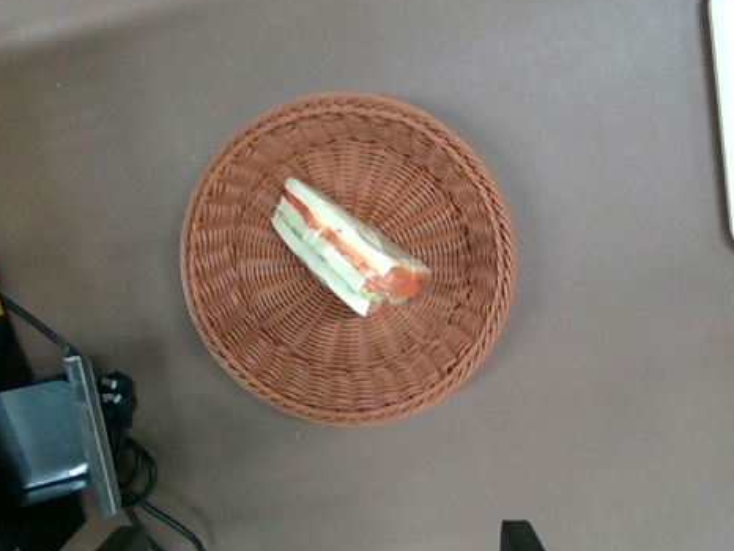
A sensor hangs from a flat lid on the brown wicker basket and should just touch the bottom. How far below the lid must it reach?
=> 1.7 in
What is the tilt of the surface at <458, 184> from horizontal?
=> 60°
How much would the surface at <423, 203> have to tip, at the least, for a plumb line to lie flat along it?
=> 87°
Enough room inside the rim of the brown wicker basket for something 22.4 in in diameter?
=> no
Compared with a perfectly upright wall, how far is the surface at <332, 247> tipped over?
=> 54°
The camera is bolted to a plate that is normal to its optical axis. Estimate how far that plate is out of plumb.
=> 79°
